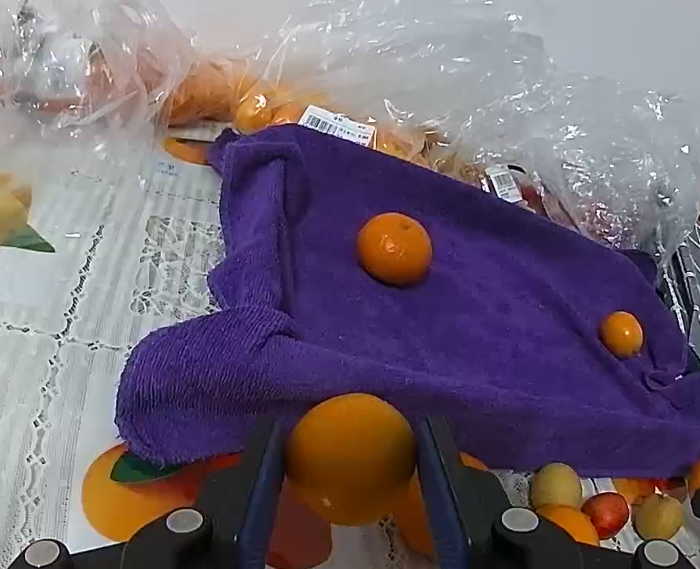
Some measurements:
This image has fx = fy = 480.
> At what distance from the camera does the kumquat near [351, 457] appear? I need it in millimetres. Number only.
107
> Is the surface at [571, 54] further back in the scene than the surface at [276, 459]?
Yes.
> Not the pixel distance, the real one: how far is the kumquat near [351, 457] from the surface at [110, 156]? I need it in millimetres. Number only.
247
> dist the surface at [384, 261] to the surface at [100, 352]? I need it in millimetres. Number only.
148
> The surface at [384, 261] — depth? I need it in millimetres. Number only.
253
> Which is closer: the surface at [110, 156], the surface at [352, 359]?
surface at [352, 359]
> So how far away from us is the surface at [100, 352] in this picture? I need it in millimetres. Number only.
166
